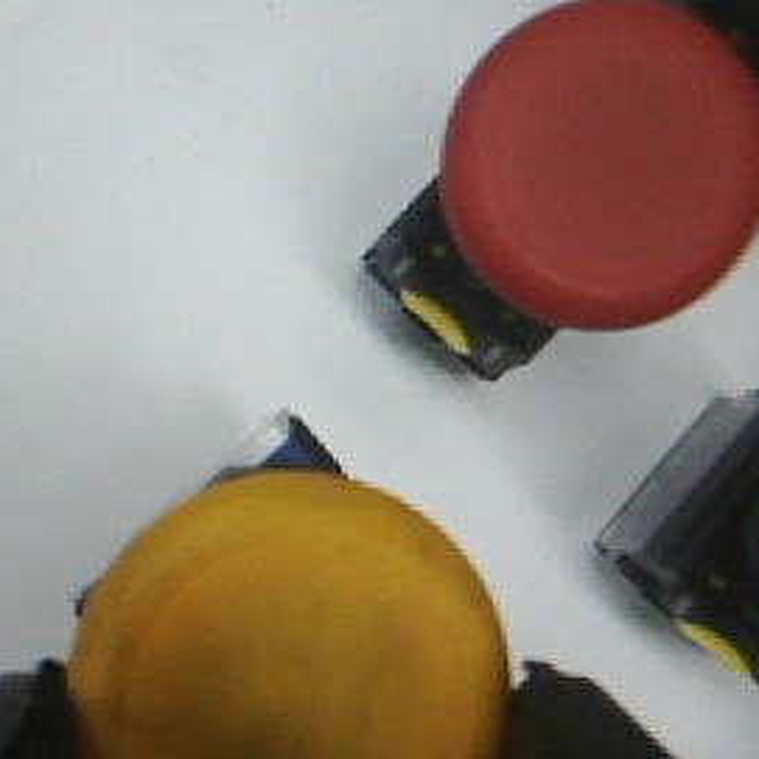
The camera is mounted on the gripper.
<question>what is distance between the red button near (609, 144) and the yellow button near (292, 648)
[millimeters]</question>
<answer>Looks like 77 millimeters.</answer>
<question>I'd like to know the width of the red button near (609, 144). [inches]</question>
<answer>Approximately 1.5 inches.</answer>
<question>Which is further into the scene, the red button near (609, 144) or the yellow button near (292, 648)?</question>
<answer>The red button is the farther one.</answer>
